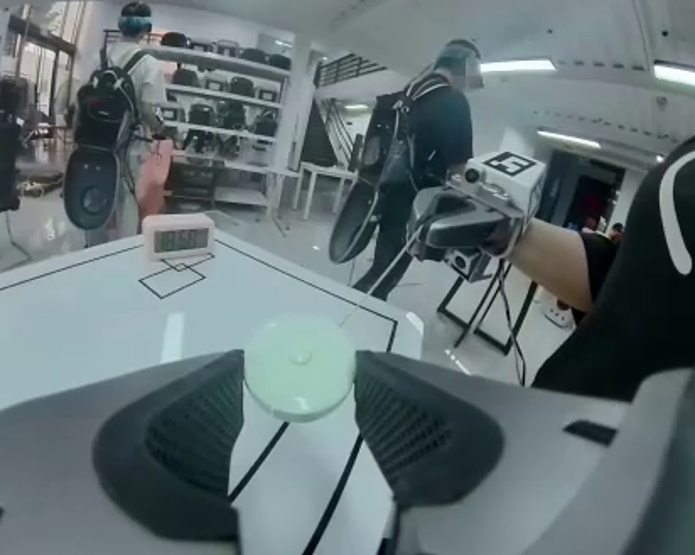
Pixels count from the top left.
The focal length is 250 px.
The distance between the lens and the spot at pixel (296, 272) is 53 cm.
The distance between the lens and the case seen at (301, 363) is 11 cm.
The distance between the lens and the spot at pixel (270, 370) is 10 cm.
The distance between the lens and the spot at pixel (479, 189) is 28 cm.
